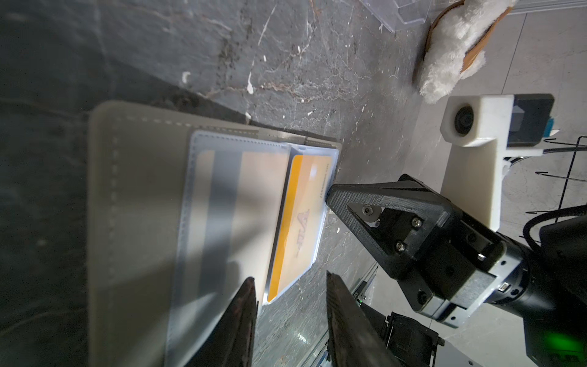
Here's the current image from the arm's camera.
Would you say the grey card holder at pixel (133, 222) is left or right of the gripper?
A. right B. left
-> B
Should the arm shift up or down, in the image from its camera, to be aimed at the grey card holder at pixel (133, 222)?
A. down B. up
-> B
